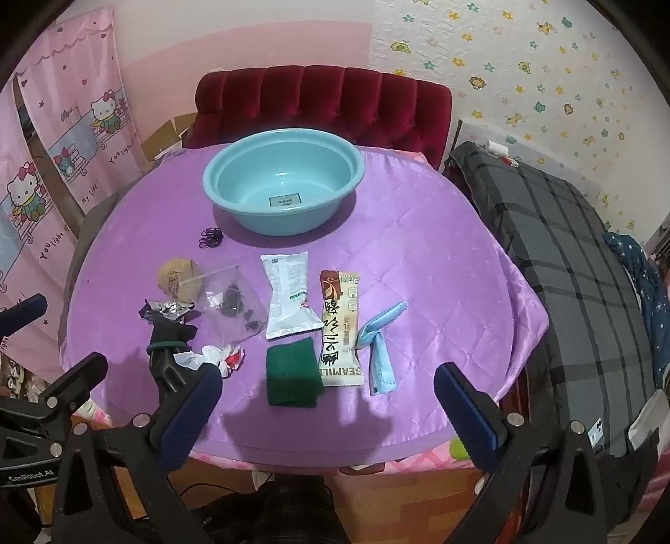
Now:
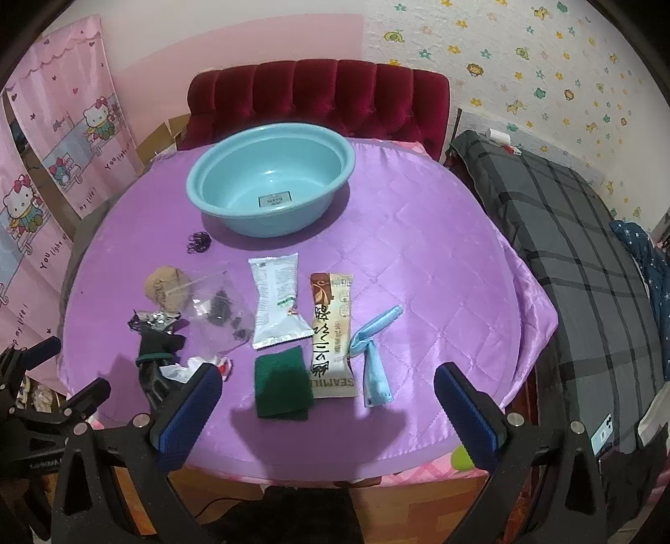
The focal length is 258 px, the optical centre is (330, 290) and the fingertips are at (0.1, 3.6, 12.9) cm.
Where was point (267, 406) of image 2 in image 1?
[278, 394]
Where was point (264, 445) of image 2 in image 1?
[274, 431]
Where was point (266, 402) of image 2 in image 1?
[277, 390]
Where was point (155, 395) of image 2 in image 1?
[167, 382]
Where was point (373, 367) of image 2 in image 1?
[380, 358]
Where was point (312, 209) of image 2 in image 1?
[323, 211]
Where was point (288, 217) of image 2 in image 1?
[299, 218]
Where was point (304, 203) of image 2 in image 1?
[316, 206]
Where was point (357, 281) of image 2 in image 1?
[364, 279]
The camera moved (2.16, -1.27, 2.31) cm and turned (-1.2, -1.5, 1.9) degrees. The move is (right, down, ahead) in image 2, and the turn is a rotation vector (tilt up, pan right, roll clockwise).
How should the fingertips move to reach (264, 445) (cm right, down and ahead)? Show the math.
Match in image 1: (274, 431)
Lens distortion: too large to triangulate
Estimated depth ≈ 24.8 cm
Right of the camera ≈ -7.6 cm
Down from the camera ≈ 17.6 cm
Offset = (right, down, depth) − fingertips = (-7.6, 17.6, 24.8) − (0.1, 3.6, 12.9) = (-7.7, 14.0, 11.9) cm
Is that point where the fingertips would close? no
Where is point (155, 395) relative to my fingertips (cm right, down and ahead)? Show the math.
Match in image 1: (167, 382)
Lens distortion: too large to triangulate
Estimated depth ≈ 24.0 cm
Right of the camera ≈ -21.2 cm
Down from the camera ≈ 12.7 cm
Offset = (right, down, depth) − fingertips = (-21.2, 12.7, 24.0) − (0.1, 3.6, 12.9) = (-21.3, 9.1, 11.1) cm
Is that point where the fingertips would close? no
